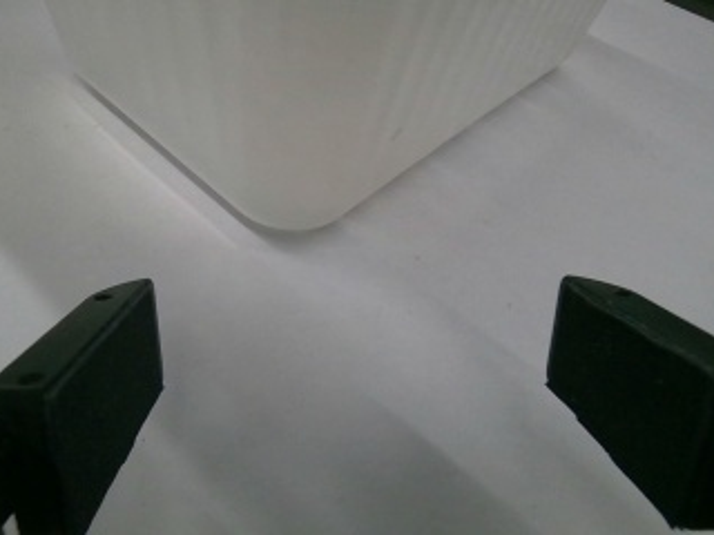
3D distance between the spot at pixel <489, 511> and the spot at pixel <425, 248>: 8.1 cm
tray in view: Yes
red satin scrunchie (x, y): Red satin scrunchie not visible
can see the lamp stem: No
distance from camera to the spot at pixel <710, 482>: 7.0 cm
